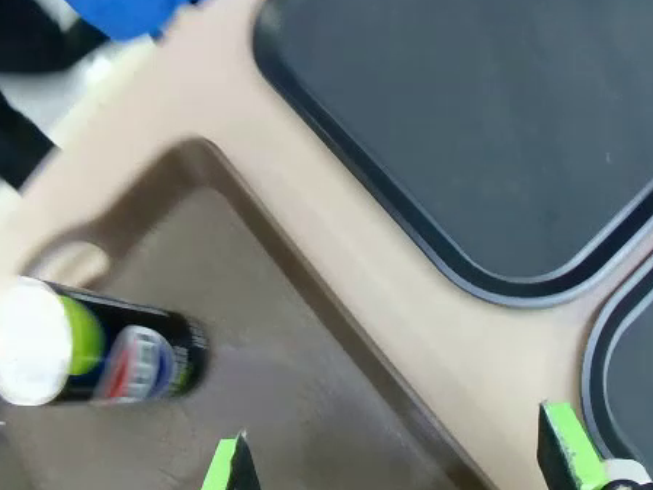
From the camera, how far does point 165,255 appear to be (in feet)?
1.025

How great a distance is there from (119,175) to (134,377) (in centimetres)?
16.5

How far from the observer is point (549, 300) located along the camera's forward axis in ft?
0.805

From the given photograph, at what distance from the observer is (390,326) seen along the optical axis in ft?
0.887

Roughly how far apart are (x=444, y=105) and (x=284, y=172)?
0.098m

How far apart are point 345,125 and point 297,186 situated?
4.4 cm

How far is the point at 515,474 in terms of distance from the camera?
23.8 centimetres

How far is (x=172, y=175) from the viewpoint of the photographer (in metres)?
0.307

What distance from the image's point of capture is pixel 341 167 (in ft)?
0.962

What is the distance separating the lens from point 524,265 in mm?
255

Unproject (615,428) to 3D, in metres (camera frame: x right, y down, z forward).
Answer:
(0.145, 0.092, 0.227)

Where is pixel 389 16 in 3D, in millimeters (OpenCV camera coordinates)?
(36, -139, 300)

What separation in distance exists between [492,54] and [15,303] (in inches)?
10.80

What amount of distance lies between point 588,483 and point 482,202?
0.630 feet

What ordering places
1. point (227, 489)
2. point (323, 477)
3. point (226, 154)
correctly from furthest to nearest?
point (226, 154)
point (323, 477)
point (227, 489)

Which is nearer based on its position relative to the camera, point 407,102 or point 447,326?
point 447,326

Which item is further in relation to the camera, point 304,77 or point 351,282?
point 304,77

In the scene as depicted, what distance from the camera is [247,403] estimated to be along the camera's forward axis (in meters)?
0.281

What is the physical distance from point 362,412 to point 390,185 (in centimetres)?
12.1

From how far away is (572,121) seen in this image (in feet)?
0.854

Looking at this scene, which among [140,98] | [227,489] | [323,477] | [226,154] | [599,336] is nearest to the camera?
[227,489]

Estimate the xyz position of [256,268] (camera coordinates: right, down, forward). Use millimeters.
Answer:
(-39, 13, 294)

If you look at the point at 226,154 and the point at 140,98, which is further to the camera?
the point at 140,98
